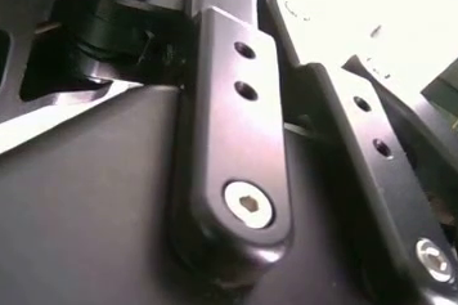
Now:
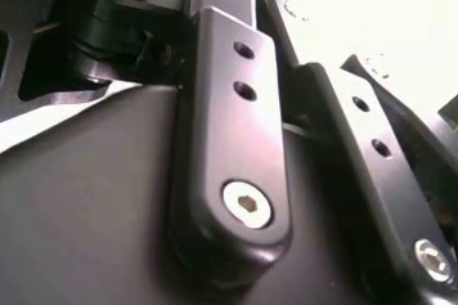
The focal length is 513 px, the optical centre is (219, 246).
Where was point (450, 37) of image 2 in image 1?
[442, 9]
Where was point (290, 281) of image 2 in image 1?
moved
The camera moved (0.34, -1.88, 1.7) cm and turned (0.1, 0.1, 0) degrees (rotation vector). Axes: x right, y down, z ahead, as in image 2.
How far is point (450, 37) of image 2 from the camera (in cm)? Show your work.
Match in image 1: (442, 9)
Lens distortion: small
Without the rotation = (442, 9) rotated by (-0.1, -0.1, 0) degrees = (441, 10)
Shift in y = 10 − 37 = -27 px
Pixels from centre = 10 − 246 = -236 px
Depth = (focal length × move down − pixels from centre × move ahead) ÷ shift = (513 × (-1.88) − (-236) × 1.7) ÷ (-27) = (-964.44 − (-401.2)) ÷ (-27) = -563.24 ÷ (-27) = 20.9 cm
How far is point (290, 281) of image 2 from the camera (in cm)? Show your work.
Match in image 1: it moved, so can't triangulate
Estimated depth ≈ 8.1 cm
